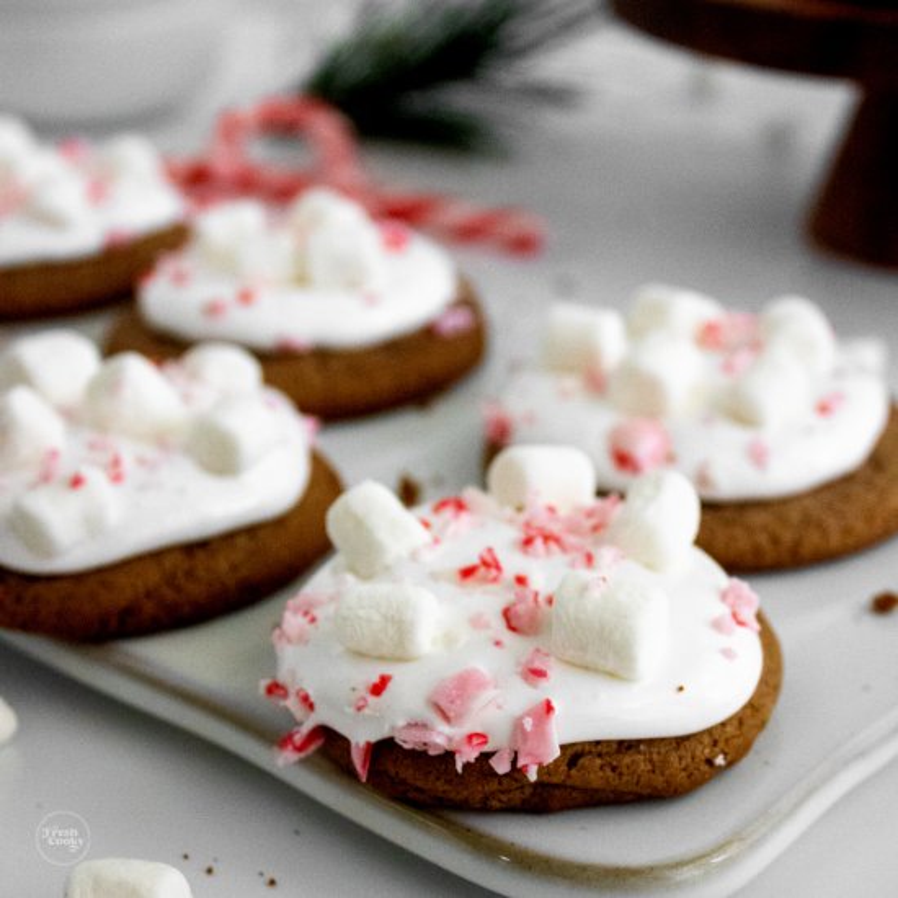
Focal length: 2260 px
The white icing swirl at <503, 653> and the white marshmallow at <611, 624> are 0.015 meters apart.
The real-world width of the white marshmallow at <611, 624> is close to 0.015 meters.
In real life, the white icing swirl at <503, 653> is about 0.061 meters long.
